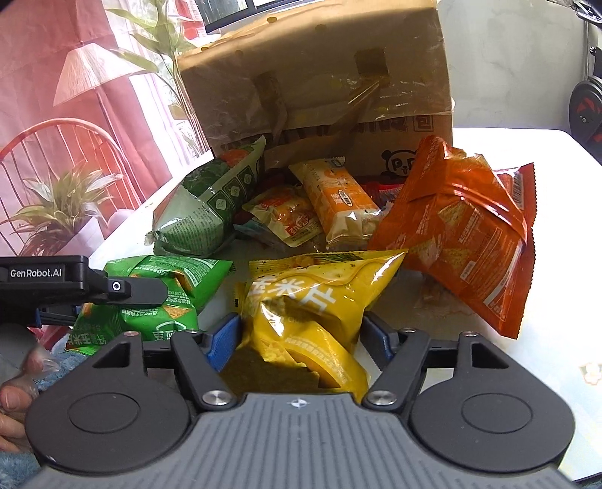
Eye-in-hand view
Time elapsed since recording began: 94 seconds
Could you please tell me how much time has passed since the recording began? 94 seconds have passed since the recording began.
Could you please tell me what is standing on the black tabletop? The tabletop is actually white rather than black, and it has snack packets and a cardboard box on it.
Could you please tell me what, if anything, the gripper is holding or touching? The gripper is holding a yellow snack bag between its jaws.
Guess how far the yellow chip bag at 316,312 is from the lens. 11.4 cm
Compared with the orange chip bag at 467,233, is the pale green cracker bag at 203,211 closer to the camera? no
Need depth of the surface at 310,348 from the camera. 10.4 cm
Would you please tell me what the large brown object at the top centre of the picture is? It is a cardboard box.
